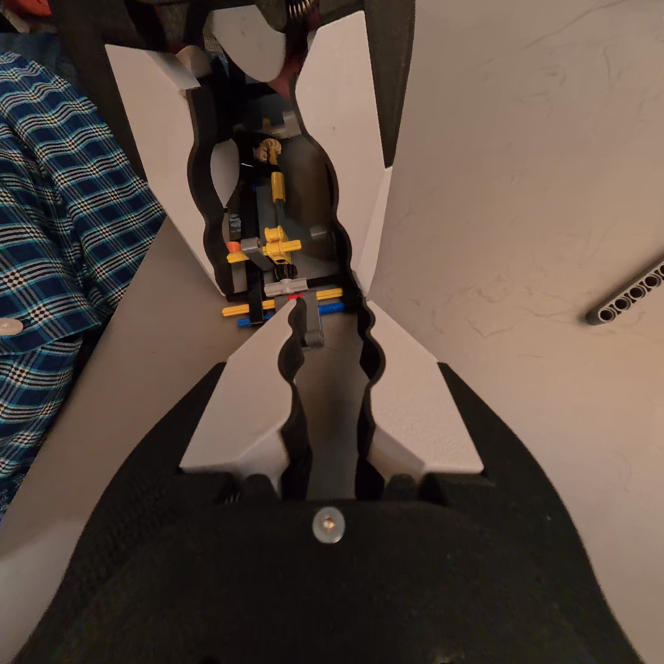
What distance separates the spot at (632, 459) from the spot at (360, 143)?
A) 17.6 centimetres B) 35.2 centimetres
A) 17.6 centimetres
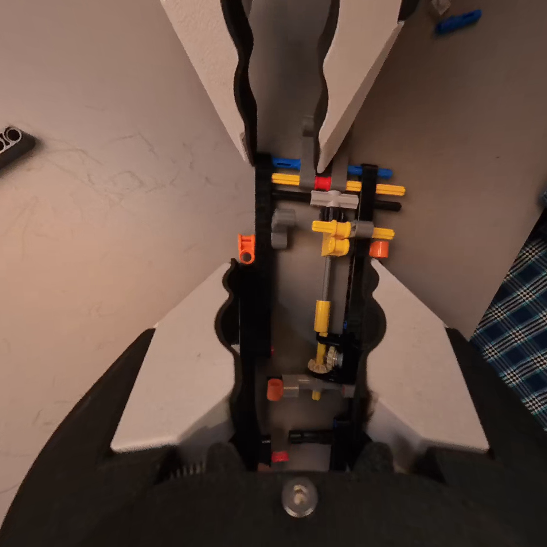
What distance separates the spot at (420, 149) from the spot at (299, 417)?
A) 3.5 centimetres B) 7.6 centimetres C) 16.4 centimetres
C) 16.4 centimetres
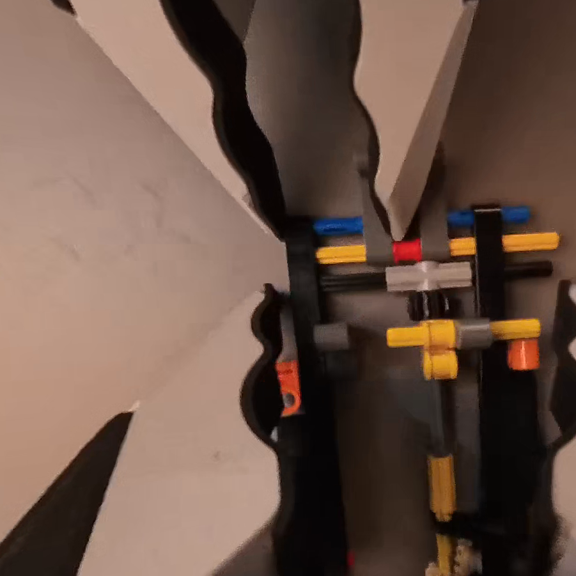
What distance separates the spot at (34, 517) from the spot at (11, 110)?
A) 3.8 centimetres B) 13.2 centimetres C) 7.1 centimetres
B) 13.2 centimetres
